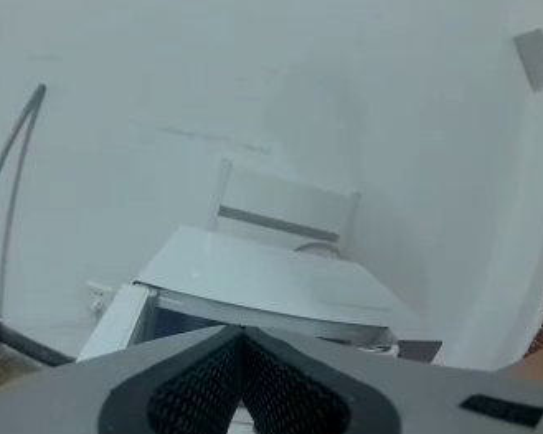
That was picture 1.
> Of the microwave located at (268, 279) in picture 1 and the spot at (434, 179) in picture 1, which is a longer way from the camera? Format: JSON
{"value": "spot at (434, 179) in picture 1"}
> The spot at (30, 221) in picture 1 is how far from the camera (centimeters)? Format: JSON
{"value_cm": 51.9}
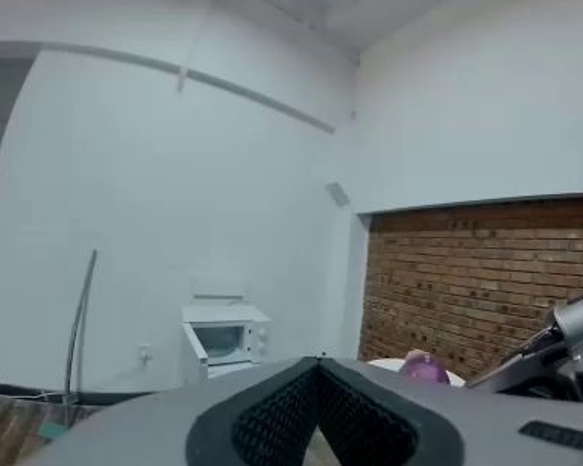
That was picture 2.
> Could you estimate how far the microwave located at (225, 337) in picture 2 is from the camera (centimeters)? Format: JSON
{"value_cm": 126.3}
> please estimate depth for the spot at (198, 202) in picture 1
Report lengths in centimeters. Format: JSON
{"value_cm": 58.5}
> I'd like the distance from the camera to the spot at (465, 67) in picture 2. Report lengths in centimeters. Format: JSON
{"value_cm": 104.3}
